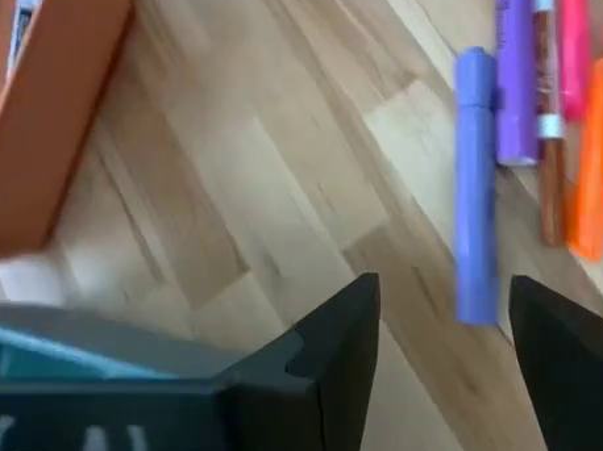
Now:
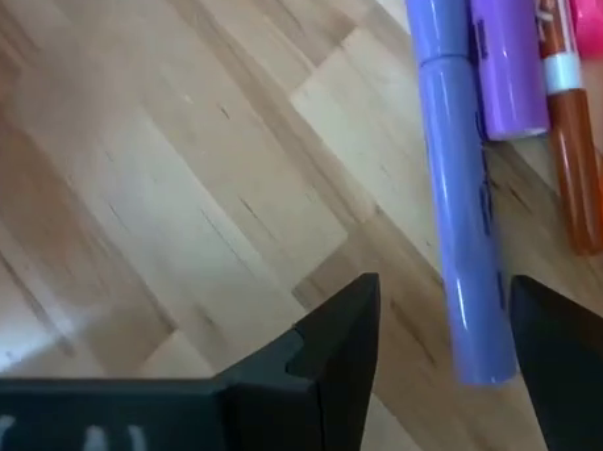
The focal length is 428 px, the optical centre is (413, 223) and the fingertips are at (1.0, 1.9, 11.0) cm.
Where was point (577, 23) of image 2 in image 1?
[564, 97]
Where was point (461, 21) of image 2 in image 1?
[489, 85]
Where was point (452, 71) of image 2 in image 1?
[479, 115]
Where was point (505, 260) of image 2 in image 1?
[498, 249]
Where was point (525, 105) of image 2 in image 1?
[524, 143]
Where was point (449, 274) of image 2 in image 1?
[459, 255]
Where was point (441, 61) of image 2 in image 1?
[472, 108]
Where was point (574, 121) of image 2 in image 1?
[554, 160]
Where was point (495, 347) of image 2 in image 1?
[484, 302]
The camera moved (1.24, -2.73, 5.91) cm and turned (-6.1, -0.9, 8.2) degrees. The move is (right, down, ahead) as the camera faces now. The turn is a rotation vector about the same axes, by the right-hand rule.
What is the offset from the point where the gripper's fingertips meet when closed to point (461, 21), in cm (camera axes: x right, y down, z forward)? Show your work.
Same point in image 1: (489, 85)
Lens distortion: small
With the camera's turn undone = (489, 85) rotated by (6.1, 0.9, -8.2) degrees = (475, 22)
Disparity in x = 475 - 461 = 14 px
Pixels from centre = 475 - 413 = 62 px
Depth = (focal length * move right - pixels from centre * move ahead) / disparity = (428 * 1.24 - 62 * 5.91) / 14 = (530.72 - 366.42) / 14 = 164.3 / 14 = 11.7 cm
Right of the camera = (x - centre x) * depth / focal length = (461 - 413) * 11.7 / 428 = 1.3 cm
Down from the camera = (y - centre y) * depth / focal length = (21 - 223) * 11.7 / 428 = -5.5 cm
Offset = (right, down, depth) - fingertips = (1.3, -5.5, 11.7) - (1.0, 1.9, 11.0) = (0.3, -7.4, 0.7) cm
Between the fingers? no
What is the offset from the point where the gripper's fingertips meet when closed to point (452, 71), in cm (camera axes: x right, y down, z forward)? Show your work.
Same point in image 1: (479, 115)
Lens distortion: small
With the camera's turn undone = (479, 115) rotated by (6.1, 0.9, -8.2) degrees = (468, 56)
Disparity in x = 468 - 452 = 16 px
Pixels from centre = 468 - 413 = 55 px
Depth = (focal length * move right - pixels from centre * move ahead) / disparity = (428 * 1.24 - 55 * 5.91) / 16 = (530.72 - 325.05) / 16 = 205.67 / 16 = 12.9 cm
Right of the camera = (x - centre x) * depth / focal length = (452 - 413) * 12.9 / 428 = 1.2 cm
Down from the camera = (y - centre y) * depth / focal length = (71 - 223) * 12.9 / 428 = -4.6 cm
Offset = (right, down, depth) - fingertips = (1.2, -4.6, 12.9) - (1.0, 1.9, 11.0) = (0.2, -6.5, 1.9) cm
Between the fingers? no
